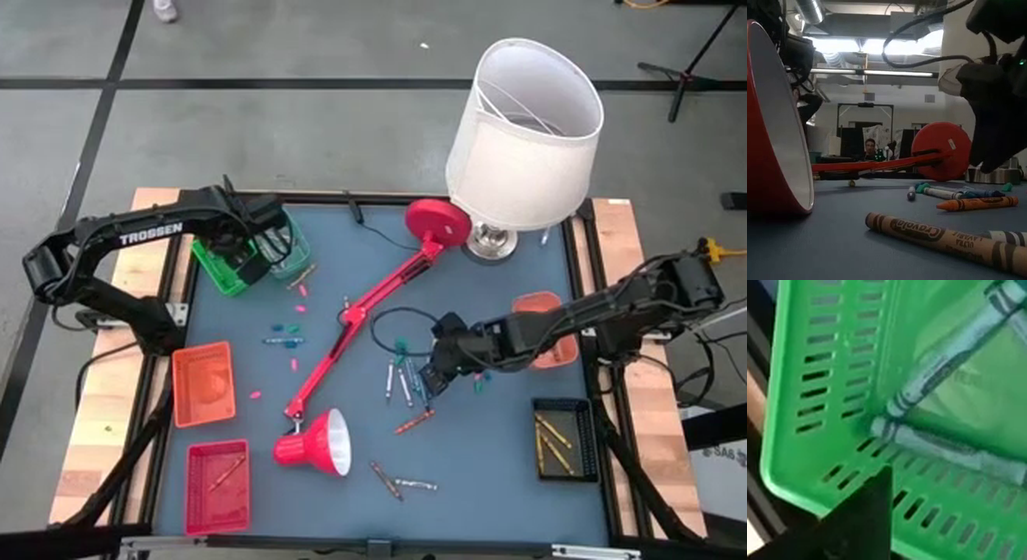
- Can you see whether point (1019, 320) or point (876, 434) is farther from the camera?
- The more distant is point (876, 434).
- So how far away from us is the green basket at (869, 300) in this picture in mm?
- I'd estimate 203 millimeters.
- Has point (899, 418) got more than 100 millimeters of space between it and the camera? True or false?
- True
- Please report the distance between the lens and point (843, 482). Use mm.
- Roughly 207 millimeters.
- How far does point (1011, 472) lie from the point of view of this shot in mm?
- The camera is 209 millimeters from point (1011, 472).
